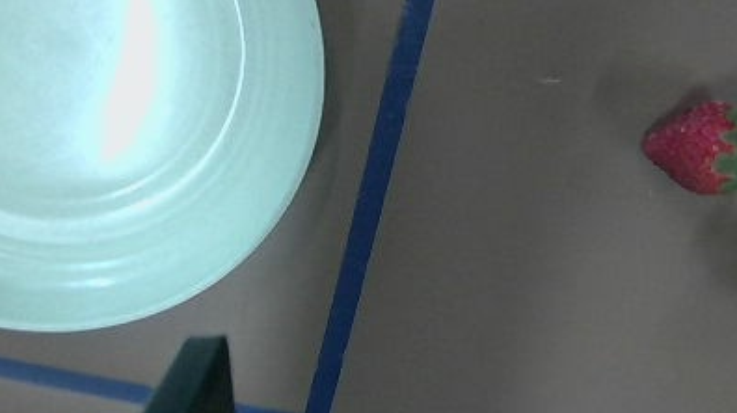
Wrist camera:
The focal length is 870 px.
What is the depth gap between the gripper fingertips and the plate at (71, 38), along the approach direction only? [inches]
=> 5.5
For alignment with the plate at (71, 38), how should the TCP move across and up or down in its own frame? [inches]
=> 5.2 to the left, 1.8 up
